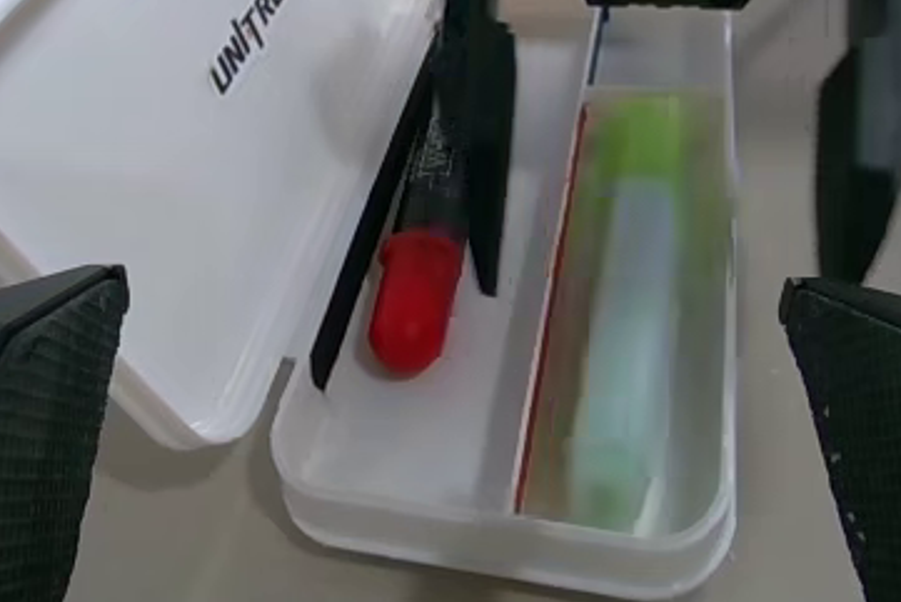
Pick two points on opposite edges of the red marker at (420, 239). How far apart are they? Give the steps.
Actual size ~ 1.6 cm
Edges: (393, 233), (463, 250)
Size in the image = sqrt((463 - 393)**2 + (250 - 233)**2) = 72 px
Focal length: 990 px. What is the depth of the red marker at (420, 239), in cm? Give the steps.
Depth = focal length * actual size / size in the image = 990 * 1.6 / 72 = 22.0 cm
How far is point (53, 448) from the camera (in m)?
0.081
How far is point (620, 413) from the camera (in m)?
0.188
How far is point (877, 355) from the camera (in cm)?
8.5
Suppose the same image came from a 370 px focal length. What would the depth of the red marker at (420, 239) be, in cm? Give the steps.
Depth = focal length * actual size / size in the image = 370 * 1.6 / 72 = 8.2 cm
